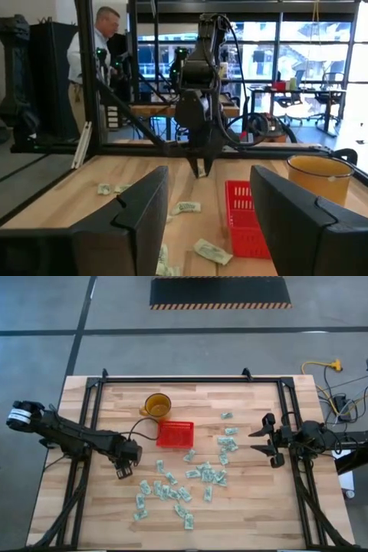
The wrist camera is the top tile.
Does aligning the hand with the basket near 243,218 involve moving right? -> Yes.
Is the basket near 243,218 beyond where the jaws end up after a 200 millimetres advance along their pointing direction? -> Yes.
